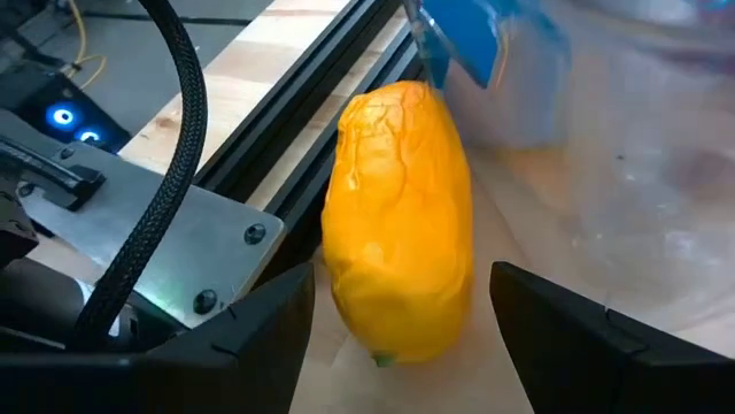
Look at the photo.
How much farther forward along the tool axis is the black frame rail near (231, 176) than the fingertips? 81 millimetres
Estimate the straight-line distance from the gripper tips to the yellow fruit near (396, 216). 18 millimetres
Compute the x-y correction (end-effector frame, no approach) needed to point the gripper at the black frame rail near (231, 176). 79 millimetres left, 9 millimetres up
